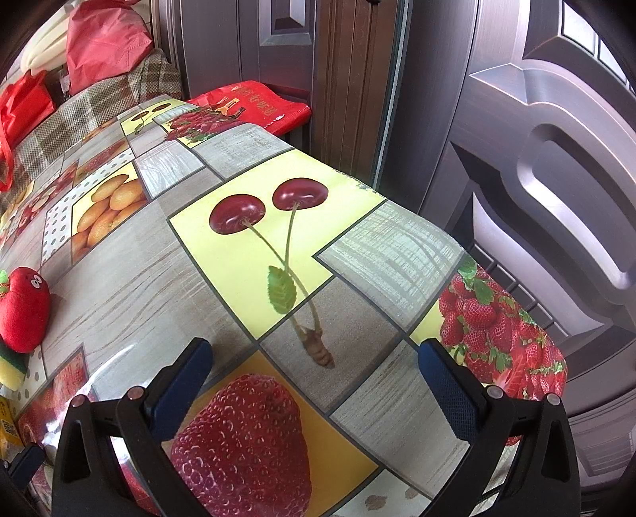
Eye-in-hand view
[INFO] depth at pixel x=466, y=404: 6.1cm
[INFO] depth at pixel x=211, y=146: 21.0cm
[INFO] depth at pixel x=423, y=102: 29.0cm
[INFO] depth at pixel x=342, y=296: 12.4cm
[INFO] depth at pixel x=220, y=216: 15.9cm
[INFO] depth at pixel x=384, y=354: 10.8cm
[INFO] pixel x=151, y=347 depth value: 10.5cm
